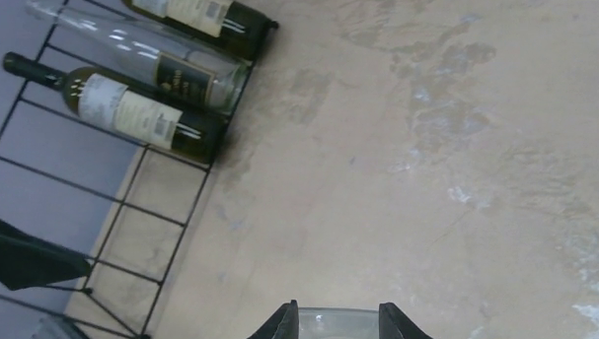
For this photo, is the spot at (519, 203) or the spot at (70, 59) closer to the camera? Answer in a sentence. The nearer one is the spot at (519, 203).
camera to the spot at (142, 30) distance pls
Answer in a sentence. The depth is 0.637 metres.
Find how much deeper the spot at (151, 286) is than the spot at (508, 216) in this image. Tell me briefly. Looks like 0.279 metres.
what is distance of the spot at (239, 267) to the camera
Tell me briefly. About 0.557 metres from the camera.
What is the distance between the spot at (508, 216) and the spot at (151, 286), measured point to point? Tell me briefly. About 0.515 metres.
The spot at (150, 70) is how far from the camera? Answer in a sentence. The spot at (150, 70) sits about 0.624 metres away.
